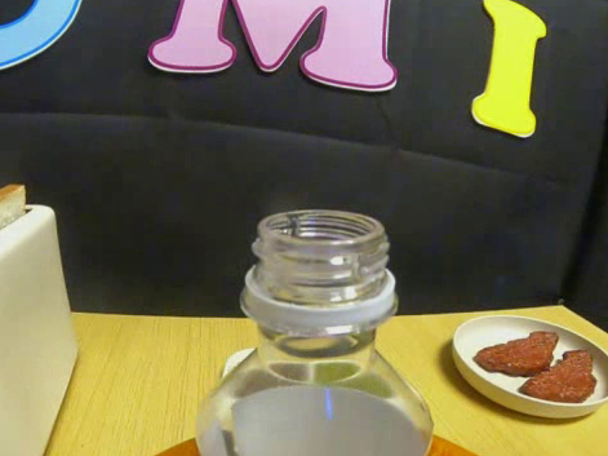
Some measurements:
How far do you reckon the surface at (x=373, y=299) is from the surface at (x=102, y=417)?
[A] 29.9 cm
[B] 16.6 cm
A
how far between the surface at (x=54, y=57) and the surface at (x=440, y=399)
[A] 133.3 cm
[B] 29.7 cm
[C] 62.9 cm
C
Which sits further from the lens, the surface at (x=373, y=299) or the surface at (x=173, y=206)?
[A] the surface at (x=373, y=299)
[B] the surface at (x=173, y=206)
B
